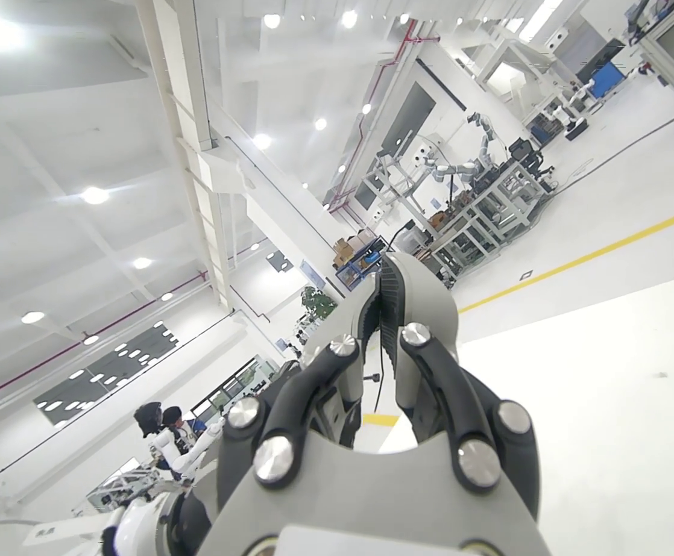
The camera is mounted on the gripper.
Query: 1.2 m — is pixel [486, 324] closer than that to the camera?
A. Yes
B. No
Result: B
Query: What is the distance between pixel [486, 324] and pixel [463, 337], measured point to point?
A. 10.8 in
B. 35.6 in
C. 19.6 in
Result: A
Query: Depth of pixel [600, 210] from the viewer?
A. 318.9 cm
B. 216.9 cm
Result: B
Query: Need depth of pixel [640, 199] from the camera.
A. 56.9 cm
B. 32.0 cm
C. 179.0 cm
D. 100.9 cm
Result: C
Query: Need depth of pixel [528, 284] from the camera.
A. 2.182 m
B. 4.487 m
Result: A
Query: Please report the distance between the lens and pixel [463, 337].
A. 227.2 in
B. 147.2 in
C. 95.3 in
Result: C
